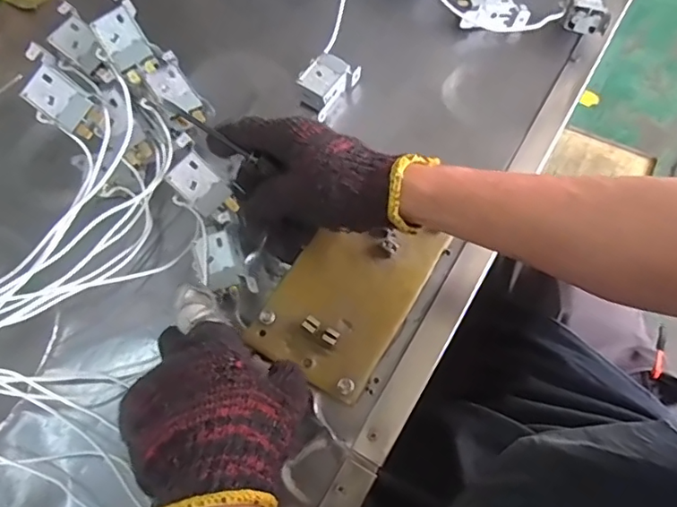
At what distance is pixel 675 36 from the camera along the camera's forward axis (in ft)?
5.324

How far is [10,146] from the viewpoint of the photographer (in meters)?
0.502

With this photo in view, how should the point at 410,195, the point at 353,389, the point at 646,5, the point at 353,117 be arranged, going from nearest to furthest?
the point at 410,195 → the point at 353,389 → the point at 353,117 → the point at 646,5

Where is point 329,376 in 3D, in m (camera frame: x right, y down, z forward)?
(-0.006, 0.093, 0.408)

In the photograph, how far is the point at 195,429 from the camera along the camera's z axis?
292mm

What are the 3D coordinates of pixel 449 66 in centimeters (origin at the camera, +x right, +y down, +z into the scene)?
(10.8, -18.2, 54.5)

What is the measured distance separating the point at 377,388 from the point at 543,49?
0.374m

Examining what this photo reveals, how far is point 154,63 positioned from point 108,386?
0.247m

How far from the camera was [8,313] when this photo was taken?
15.51 inches

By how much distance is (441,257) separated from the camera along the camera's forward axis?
454mm

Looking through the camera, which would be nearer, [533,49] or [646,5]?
[533,49]

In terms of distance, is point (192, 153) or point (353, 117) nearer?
point (192, 153)

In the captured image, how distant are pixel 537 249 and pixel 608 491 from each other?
0.477ft

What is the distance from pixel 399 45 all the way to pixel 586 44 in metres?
0.178

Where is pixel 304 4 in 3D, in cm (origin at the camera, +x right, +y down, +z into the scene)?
(-3.5, -25.1, 56.8)

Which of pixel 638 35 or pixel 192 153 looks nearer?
pixel 192 153

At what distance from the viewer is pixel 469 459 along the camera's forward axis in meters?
0.455

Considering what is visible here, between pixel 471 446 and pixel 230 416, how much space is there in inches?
10.13

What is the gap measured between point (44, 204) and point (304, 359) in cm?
26.6

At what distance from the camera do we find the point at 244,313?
16.94 inches

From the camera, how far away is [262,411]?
1.007 feet

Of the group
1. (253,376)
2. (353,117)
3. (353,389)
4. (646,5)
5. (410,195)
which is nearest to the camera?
(253,376)

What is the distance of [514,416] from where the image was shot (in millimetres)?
478
